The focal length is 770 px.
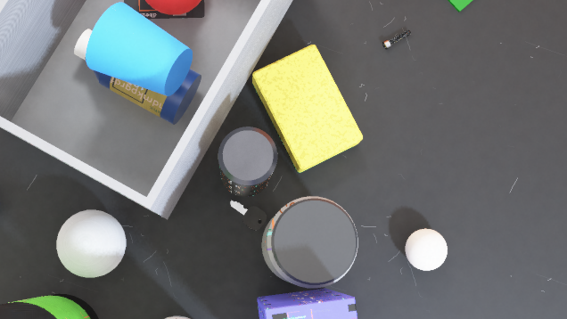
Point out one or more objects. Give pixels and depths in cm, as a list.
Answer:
- sponge [306, 108]: 78.6 cm
- cup [137, 51]: 69.0 cm

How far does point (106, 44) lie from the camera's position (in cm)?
69.2

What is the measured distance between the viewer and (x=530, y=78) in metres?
0.847

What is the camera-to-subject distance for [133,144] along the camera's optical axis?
0.806 meters

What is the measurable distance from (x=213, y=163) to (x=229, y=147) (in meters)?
0.135

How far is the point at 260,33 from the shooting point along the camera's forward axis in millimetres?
722

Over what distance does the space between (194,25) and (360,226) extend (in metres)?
0.280

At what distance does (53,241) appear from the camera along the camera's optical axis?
2.596 ft

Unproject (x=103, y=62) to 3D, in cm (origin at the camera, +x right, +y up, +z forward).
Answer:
(-16.4, 8.8, 70.1)

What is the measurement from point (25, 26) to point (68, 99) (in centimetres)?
11.6

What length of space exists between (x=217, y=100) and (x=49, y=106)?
0.749 ft

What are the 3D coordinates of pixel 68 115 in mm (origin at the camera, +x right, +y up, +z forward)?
(-226, 46, 806)

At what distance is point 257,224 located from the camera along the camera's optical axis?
803 mm

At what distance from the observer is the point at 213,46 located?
0.826m

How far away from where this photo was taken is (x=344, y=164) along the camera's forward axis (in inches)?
32.34
